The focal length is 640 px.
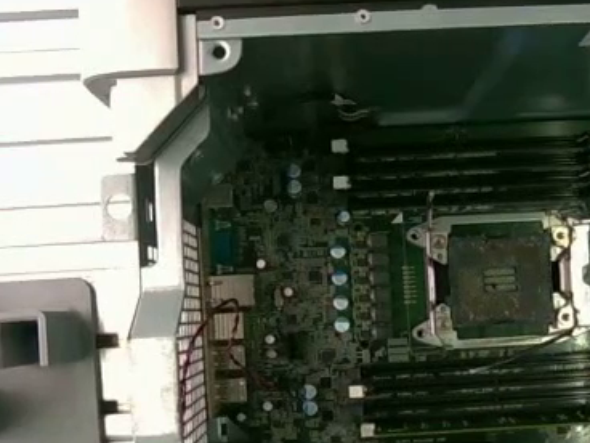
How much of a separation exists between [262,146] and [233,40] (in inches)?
5.82

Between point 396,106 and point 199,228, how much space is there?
122mm

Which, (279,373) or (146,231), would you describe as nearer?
(146,231)

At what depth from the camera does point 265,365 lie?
0.354 metres

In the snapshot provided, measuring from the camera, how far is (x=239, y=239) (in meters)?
0.366

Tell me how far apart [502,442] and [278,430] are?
0.419 feet

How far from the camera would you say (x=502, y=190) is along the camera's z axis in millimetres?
360

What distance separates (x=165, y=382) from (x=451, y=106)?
21.9 cm

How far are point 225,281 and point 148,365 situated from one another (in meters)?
0.125

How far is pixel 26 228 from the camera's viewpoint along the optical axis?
0.396 meters

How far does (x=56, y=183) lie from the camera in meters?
0.398

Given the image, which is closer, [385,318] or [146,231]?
[146,231]

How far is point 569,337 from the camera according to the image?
0.347m

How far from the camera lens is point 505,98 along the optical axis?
13.02 inches

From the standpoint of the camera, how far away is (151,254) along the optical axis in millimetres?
232

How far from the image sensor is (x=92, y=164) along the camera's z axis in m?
0.399

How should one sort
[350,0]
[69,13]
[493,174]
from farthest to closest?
1. [69,13]
2. [493,174]
3. [350,0]

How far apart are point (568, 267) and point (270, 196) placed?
17.4 cm

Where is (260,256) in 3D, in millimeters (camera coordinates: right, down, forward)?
(-19, 20, 364)

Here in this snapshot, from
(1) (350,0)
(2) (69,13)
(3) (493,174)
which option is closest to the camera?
(1) (350,0)

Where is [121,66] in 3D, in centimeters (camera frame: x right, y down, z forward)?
(-5.8, -5.1, 22.6)

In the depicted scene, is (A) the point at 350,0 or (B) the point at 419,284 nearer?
(A) the point at 350,0

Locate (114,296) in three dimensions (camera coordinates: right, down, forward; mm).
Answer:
(-108, 45, 388)
